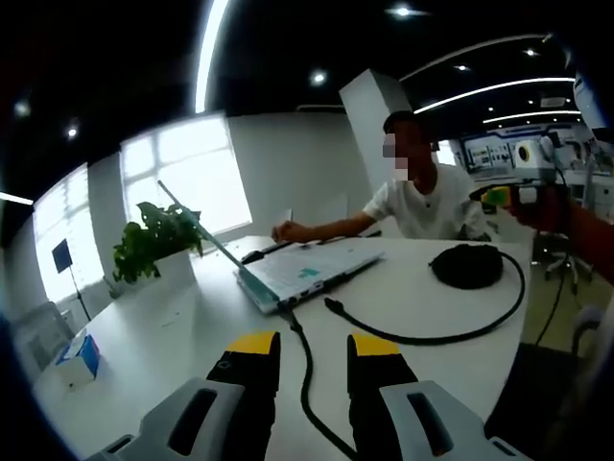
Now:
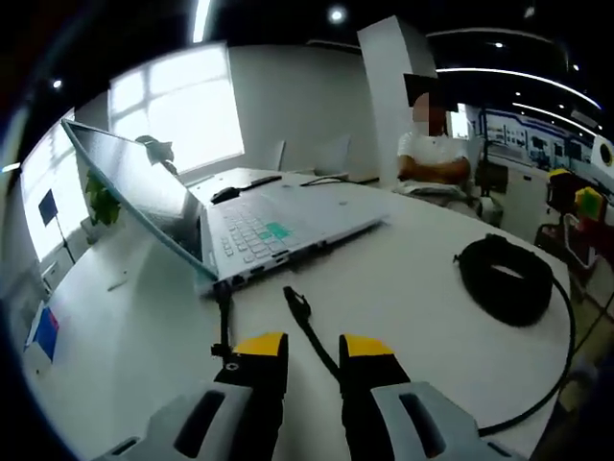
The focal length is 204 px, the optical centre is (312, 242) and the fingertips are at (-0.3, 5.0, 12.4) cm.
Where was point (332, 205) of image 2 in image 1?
[343, 252]
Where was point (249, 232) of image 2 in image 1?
[289, 275]
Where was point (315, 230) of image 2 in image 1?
[336, 268]
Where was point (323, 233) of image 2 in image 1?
[342, 269]
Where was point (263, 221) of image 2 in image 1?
[296, 268]
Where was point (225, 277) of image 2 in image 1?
[284, 298]
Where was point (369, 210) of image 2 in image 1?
[370, 251]
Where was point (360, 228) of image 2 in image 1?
[365, 262]
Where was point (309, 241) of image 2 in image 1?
[334, 274]
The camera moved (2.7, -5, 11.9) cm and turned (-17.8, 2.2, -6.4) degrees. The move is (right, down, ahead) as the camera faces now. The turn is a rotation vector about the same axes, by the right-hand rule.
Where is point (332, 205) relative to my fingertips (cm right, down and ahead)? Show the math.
Match in image 1: (343, 252)
Lens distortion: too large to triangulate
Depth: about 33.5 cm
Right of the camera: about 3.3 cm
Down from the camera: about -6.3 cm
From the fingertips = (right, down, depth) - fingertips = (3.3, -6.3, 33.5) - (-0.3, 5.0, 12.4) = (3.6, -11.3, 21.1) cm
Between the fingers? no
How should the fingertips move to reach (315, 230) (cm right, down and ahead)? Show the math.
Match in image 1: (336, 268)
Lens distortion: small
Without the rotation = (336, 268) rotated by (17.8, -2.2, 6.4) degrees = (329, 206)
Disparity in y = 206 - 230 = -24 px
Pixels from centre = 206 - 242 = -36 px
Depth = (focal length * move down - pixels from centre * move ahead) / disparity = (204 * (-5) - (-36) * 11.9) / (-24) = (-1020 - (-428.4)) / (-24) = -591.6 / (-24) = 24.7 cm
Right of the camera = (x - centre x) * depth / focal length = (315 - 312) * 24.7 / 204 = 0.4 cm
Down from the camera = (y - centre y) * depth / focal length = (230 - 242) * 24.7 / 204 = -1.5 cm
From the fingertips = (right, down, depth) - fingertips = (0.4, -1.5, 24.7) - (-0.3, 5.0, 12.4) = (0.7, -6.5, 12.3) cm
Between the fingers? no
